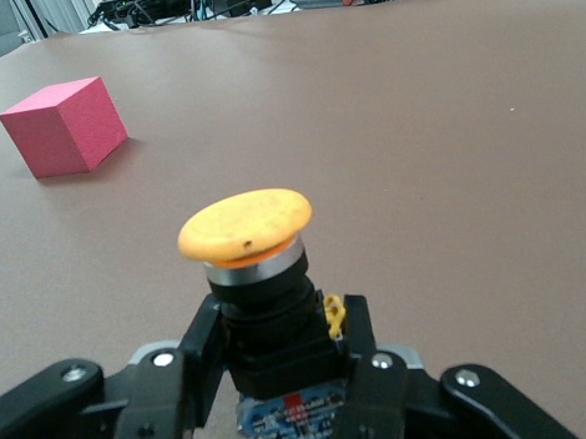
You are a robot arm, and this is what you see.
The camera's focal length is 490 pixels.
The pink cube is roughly 8.0 centimeters across.
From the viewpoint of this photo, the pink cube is 36.5 centimeters away.
